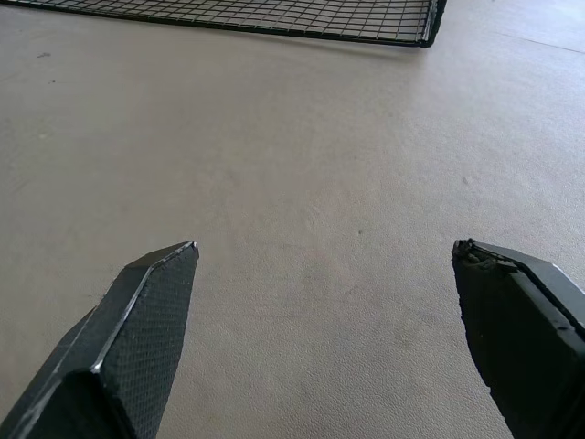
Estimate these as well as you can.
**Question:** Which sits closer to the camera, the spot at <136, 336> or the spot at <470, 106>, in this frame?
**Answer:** spot at <136, 336>

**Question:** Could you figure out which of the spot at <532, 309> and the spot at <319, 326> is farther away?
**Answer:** spot at <319, 326>

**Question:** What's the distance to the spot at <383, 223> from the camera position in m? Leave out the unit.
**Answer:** 0.143

